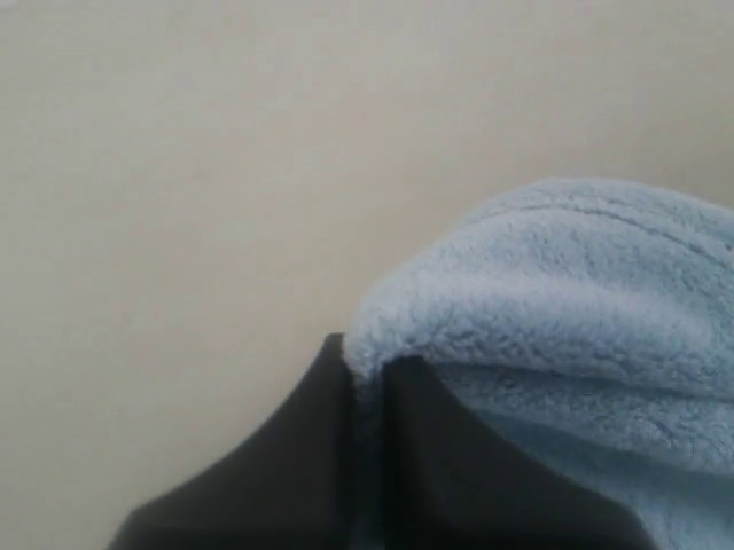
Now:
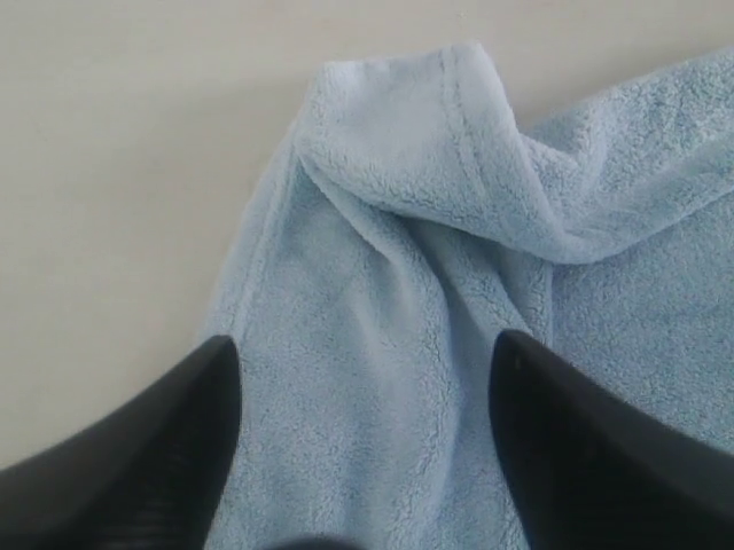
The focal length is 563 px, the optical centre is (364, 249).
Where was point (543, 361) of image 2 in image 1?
on the gripper
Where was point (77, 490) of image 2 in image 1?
on the gripper
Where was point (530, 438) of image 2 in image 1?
on the gripper
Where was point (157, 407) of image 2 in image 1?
on the gripper
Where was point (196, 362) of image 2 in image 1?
on the gripper
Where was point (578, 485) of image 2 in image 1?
on the gripper
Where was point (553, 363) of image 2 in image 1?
on the gripper
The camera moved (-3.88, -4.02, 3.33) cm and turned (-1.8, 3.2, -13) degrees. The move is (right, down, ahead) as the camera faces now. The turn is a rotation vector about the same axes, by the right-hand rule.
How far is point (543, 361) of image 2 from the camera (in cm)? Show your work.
Same point in image 1: it moves with the camera, so can't triangulate
Depth: about 10.3 cm
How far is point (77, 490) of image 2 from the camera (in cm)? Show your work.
Same point in image 1: it moves with the camera, so can't triangulate
Depth: about 6.1 cm
